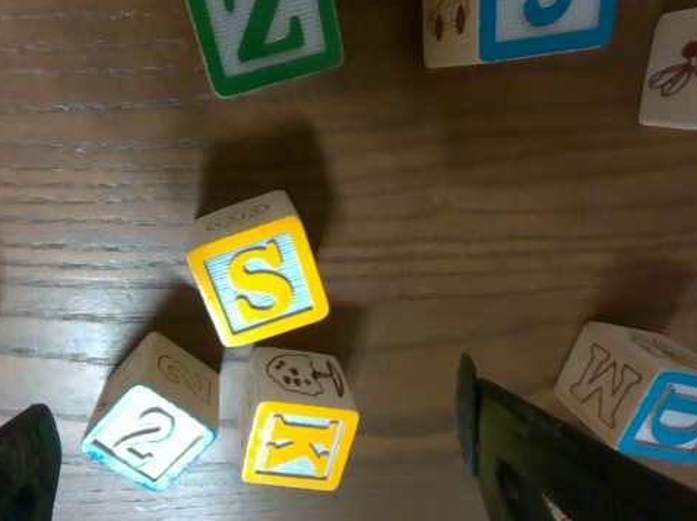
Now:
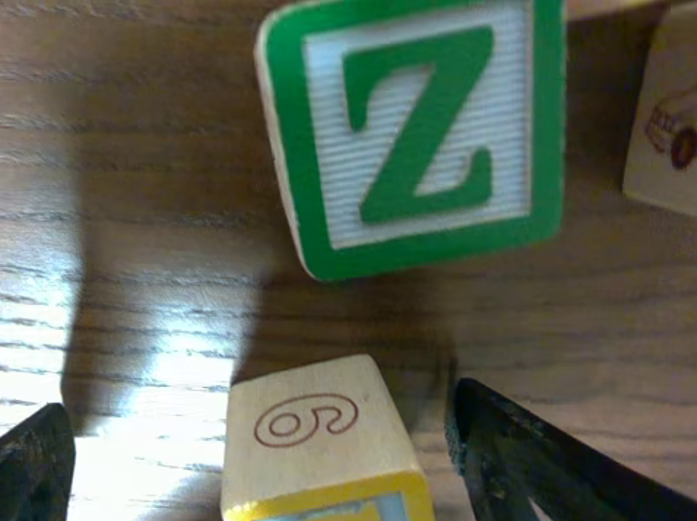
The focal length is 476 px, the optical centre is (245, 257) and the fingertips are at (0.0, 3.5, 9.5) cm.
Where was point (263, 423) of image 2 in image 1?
[212, 224]
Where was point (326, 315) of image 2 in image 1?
[253, 164]
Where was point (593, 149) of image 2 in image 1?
[404, 40]
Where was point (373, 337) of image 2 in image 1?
[286, 178]
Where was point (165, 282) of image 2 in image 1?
[147, 148]
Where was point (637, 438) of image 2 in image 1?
[471, 241]
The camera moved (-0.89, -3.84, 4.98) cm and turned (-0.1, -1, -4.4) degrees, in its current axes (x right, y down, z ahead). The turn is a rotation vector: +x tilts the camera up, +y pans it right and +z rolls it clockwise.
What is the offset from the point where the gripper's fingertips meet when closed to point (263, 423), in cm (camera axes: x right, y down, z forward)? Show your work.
In image 1: (212, 224)
Lens distortion: small
Without the rotation = (212, 224) rotated by (0.1, 1, 4.4) degrees = (223, 221)
Parallax in y = 221 - 423 = -202 px
Pixels from centre = 221 - 257 = -36 px
Depth = (focal length * move down - pixels from centre * move ahead) / parallax = (476 * (-3.84) - (-36) * 4.98) / (-202) = (-1827.84 - (-179.28)) / (-202) = -1648.56 / (-202) = 8.2 cm
Right of the camera = (x - centre x) * depth / focal length = (263 - 245) * 8.2 / 476 = 0.3 cm
Down from the camera = (y - centre y) * depth / focal length = (423 - 257) * 8.2 / 476 = 2.9 cm
From the fingertips = (right, down, depth) - fingertips = (0.3, 2.9, 8.2) - (0.0, 3.5, 9.5) = (0.3, -0.6, -1.3) cm
Between the fingers? maybe
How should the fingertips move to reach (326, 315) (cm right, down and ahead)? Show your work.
In image 1: (253, 164)
Lens distortion: small
Without the rotation = (253, 164) rotated by (0.1, 1, 4.4) degrees = (268, 164)
Parallax in y = 164 - 315 = -151 px
Pixels from centre = 164 - 257 = -93 px
Depth = (focal length * move down - pixels from centre * move ahead) / parallax = (476 * (-3.84) - (-93) * 4.98) / (-151) = (-1827.84 - (-463.14)) / (-151) = -1364.7 / (-151) = 9.0 cm
Right of the camera = (x - centre x) * depth / focal length = (326 - 245) * 9.0 / 476 = 1.5 cm
Down from the camera = (y - centre y) * depth / focal length = (315 - 257) * 9.0 / 476 = 1.1 cm
From the fingertips = (right, down, depth) - fingertips = (1.5, 1.1, 9.0) - (0.0, 3.5, 9.5) = (1.5, -2.4, -0.5) cm
Between the fingers? no
